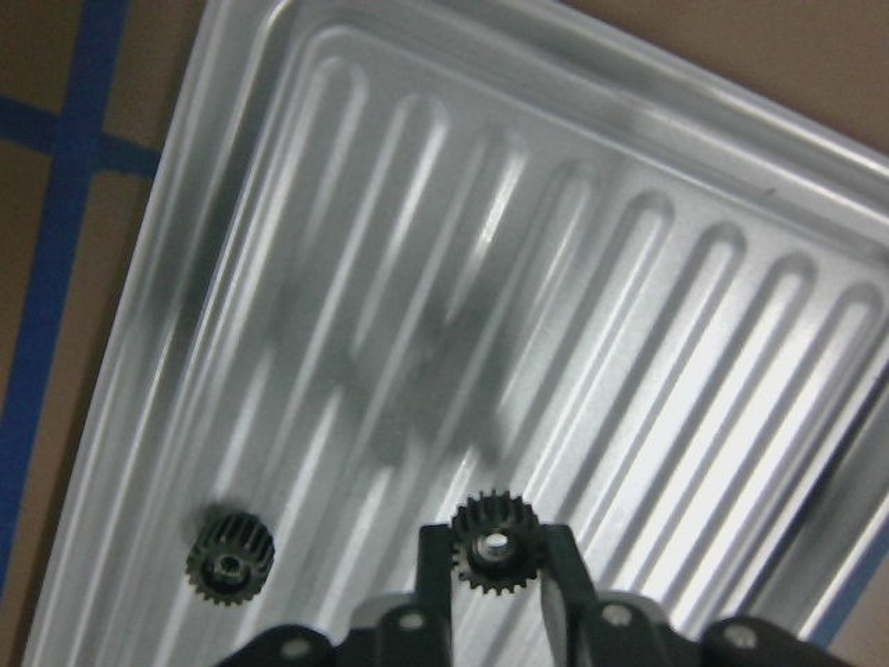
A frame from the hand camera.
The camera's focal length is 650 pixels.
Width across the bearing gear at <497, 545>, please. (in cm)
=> Something like 2.0 cm.
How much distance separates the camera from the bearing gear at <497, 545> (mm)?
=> Around 151 mm.
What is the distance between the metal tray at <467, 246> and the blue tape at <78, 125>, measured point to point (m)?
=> It's about 0.098 m.
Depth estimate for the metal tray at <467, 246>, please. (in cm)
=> I'd estimate 16.2 cm.
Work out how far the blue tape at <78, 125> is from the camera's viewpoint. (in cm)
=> 15.5 cm, roughly.
